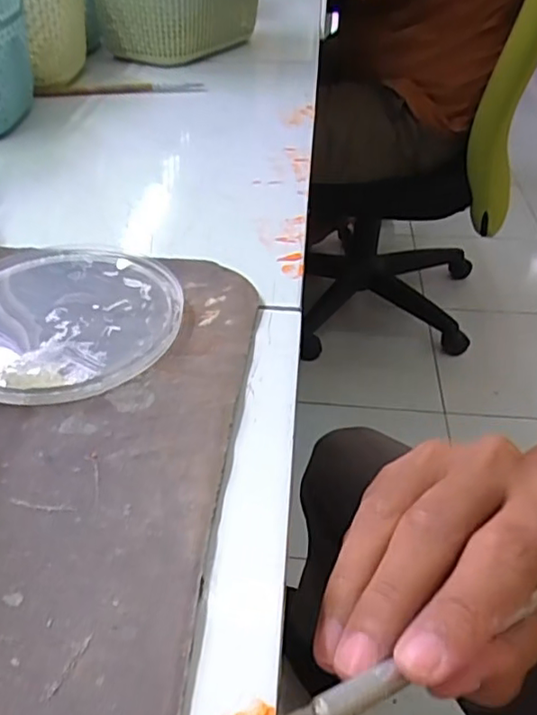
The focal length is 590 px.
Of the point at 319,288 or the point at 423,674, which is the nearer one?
the point at 423,674

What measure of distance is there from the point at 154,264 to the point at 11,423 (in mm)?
110

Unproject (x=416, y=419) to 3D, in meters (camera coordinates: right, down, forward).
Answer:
(0.326, 0.139, 1.334)

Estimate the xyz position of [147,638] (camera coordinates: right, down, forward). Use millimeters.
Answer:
(-31, 73, 147)

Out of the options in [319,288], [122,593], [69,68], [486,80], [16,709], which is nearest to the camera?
[16,709]

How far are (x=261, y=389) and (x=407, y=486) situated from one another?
0.064 meters

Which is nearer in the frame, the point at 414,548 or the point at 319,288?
the point at 414,548

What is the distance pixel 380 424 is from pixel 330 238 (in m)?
0.658

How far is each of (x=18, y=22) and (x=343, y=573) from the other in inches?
16.92

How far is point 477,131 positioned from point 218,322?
41.03 inches

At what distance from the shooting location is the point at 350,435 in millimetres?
623

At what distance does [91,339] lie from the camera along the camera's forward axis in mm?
234

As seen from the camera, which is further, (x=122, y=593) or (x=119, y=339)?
(x=119, y=339)

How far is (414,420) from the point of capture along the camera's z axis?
1.334 m

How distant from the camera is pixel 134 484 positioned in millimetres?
185

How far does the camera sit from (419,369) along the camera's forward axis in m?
1.405

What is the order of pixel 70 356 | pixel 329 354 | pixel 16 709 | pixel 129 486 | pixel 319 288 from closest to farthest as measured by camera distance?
pixel 16 709, pixel 129 486, pixel 70 356, pixel 329 354, pixel 319 288

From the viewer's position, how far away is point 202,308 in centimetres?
26.2

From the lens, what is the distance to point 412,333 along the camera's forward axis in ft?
4.849

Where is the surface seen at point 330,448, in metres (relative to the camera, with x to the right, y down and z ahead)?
(0.063, 0.095, 0.614)

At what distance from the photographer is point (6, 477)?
0.185 metres

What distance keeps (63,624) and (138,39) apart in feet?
1.759

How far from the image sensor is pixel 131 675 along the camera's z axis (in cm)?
14.0
